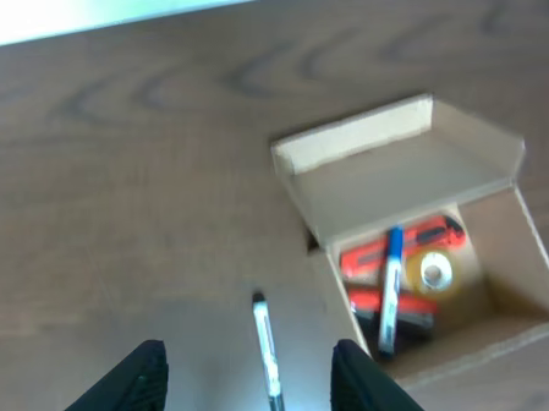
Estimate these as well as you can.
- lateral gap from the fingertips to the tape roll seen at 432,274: right by 8 inches
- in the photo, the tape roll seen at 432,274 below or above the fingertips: above
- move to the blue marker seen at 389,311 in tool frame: right by 6 inches / down by 8 inches / forward by 10 inches
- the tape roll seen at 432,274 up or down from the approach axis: down
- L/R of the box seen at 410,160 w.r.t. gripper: right
